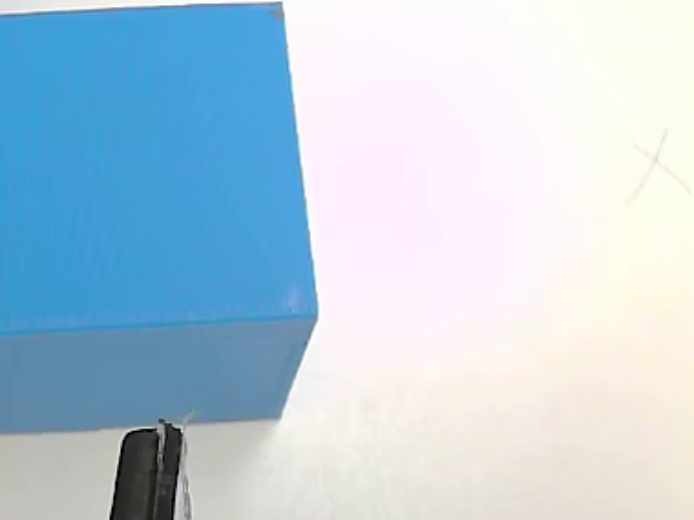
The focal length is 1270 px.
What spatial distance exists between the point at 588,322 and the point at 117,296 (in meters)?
0.10

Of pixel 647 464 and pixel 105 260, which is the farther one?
pixel 647 464

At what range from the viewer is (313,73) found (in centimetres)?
24.3

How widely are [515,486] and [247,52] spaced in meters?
0.09

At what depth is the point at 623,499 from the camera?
0.22m

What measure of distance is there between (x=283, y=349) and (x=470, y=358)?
5.4cm

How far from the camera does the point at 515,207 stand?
0.24 m

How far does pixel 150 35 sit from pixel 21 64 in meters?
0.02

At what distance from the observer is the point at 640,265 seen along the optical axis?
241 millimetres

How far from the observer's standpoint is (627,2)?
26.4cm

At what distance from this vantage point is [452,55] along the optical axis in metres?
0.25

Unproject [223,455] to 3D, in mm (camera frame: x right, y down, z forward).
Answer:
(-21, 33, 213)

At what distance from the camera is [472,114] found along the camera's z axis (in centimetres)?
24.6

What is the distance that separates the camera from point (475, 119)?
246 millimetres

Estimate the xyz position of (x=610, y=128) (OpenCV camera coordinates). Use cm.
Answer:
(5.4, -2.7, 25.1)

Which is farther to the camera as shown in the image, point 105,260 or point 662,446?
point 662,446

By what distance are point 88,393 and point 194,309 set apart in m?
0.03

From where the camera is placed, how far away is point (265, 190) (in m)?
0.18

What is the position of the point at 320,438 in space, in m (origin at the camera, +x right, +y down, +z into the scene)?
(-0.005, 0.031, 0.217)

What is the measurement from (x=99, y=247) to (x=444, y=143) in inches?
3.65
